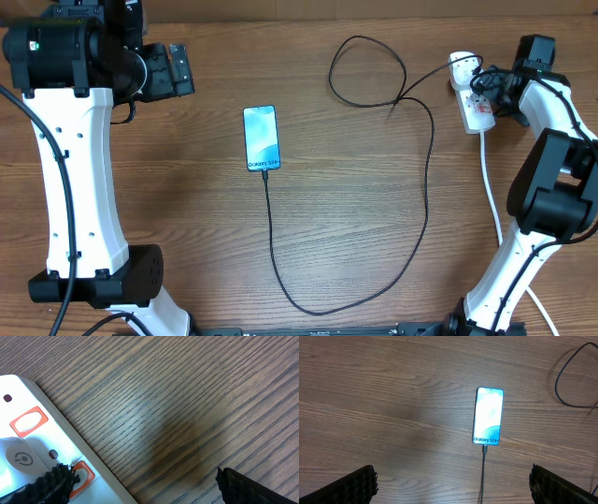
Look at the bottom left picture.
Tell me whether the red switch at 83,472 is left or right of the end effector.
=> I'm going with left.
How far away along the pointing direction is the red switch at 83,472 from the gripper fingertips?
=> Something like 0.4 in.
